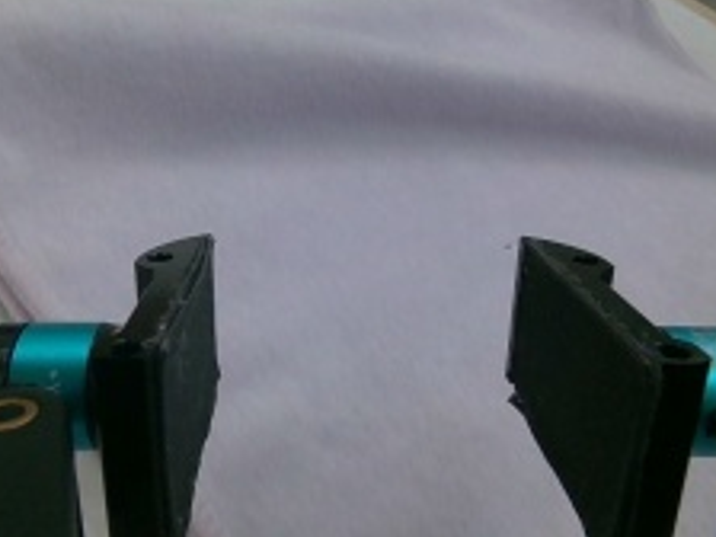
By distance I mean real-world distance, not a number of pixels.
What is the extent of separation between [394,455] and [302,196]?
3.29 inches

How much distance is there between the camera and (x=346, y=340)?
177 millimetres

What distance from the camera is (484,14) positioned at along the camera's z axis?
1.077ft

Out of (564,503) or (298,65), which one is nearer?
(564,503)

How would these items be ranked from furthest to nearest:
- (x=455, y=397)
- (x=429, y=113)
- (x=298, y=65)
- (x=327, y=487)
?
1. (x=429, y=113)
2. (x=298, y=65)
3. (x=455, y=397)
4. (x=327, y=487)

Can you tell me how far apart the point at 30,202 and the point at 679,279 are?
20.4 centimetres

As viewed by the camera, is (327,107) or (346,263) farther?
(327,107)

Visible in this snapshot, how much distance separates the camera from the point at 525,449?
173mm

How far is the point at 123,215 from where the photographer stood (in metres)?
0.176

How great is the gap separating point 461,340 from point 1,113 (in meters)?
0.134

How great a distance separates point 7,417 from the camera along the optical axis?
6.4cm

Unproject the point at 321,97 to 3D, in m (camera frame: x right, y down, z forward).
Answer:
(-0.012, -0.055, 0.221)

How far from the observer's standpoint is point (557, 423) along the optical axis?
9.2 cm

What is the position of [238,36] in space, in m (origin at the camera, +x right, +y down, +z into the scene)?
(-0.036, -0.070, 0.206)

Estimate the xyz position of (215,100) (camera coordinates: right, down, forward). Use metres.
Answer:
(-0.043, -0.050, 0.203)

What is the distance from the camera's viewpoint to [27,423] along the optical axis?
6.3 centimetres

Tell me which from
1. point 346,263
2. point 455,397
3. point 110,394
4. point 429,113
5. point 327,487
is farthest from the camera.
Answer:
point 429,113

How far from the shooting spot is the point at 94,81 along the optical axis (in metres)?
0.182

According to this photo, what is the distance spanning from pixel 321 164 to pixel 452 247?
0.048 meters

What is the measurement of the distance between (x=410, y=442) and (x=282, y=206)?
78 millimetres

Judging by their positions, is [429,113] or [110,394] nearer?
[110,394]

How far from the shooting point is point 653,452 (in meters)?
0.074

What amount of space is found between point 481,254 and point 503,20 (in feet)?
0.538
